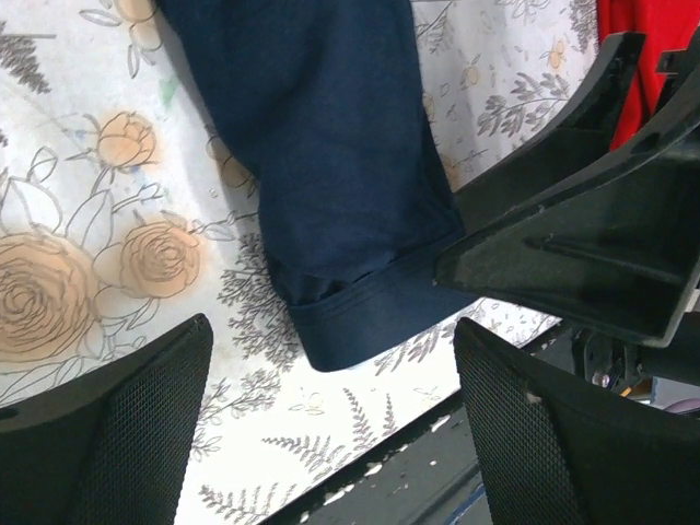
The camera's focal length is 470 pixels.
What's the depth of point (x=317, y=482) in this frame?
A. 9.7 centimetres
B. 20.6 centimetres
B
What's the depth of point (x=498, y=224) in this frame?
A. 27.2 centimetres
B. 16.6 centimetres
B
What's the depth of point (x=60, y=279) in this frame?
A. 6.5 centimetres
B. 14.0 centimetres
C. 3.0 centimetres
B
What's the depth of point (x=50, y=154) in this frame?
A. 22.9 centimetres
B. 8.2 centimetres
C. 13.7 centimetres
C
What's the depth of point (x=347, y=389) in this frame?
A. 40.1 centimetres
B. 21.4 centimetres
B
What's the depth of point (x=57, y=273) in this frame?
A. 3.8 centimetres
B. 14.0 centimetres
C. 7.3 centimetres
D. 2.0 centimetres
B
